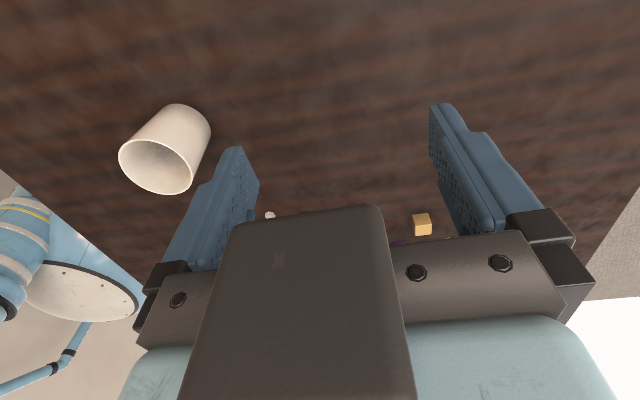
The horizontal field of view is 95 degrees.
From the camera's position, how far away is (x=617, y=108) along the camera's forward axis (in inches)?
14.84

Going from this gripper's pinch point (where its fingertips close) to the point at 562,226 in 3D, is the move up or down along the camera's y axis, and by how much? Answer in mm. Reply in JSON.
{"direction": "down", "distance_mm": 34}

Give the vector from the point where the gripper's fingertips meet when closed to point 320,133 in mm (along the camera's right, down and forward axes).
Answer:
(-7, -66, 253)

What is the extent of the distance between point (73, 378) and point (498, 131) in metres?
1.615

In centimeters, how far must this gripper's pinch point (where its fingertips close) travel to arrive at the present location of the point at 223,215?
6.9

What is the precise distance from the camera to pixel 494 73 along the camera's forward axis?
1.146 feet

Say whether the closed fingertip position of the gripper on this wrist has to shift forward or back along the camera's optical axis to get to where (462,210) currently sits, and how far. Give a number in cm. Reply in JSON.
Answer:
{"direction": "back", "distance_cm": 4.4}

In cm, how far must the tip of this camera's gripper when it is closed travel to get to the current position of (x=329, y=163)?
28.9

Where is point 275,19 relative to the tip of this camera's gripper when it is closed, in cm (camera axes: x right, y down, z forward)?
(-5.6, -16.6, 15.8)

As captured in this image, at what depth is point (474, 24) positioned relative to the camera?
1.032ft

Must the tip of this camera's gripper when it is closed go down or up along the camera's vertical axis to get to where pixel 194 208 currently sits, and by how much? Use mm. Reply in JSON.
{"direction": "down", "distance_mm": 30}

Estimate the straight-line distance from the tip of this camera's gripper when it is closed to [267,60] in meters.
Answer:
0.242

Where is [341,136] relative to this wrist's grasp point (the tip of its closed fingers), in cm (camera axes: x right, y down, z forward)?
(2.2, -6.2, 25.6)

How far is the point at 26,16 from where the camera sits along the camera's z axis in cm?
31.6

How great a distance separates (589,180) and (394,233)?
31.1 cm

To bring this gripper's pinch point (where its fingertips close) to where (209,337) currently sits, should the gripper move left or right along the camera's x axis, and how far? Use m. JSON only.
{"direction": "left", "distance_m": 0.024}

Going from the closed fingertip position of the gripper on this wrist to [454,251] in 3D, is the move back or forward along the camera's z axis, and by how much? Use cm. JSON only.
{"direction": "back", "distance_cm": 8.7}

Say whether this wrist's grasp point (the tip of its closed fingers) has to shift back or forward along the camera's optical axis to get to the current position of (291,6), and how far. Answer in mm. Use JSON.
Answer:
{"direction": "forward", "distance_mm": 150}

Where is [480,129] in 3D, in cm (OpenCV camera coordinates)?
(21.9, -9.6, 40.1)

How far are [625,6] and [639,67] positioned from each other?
8.4 cm
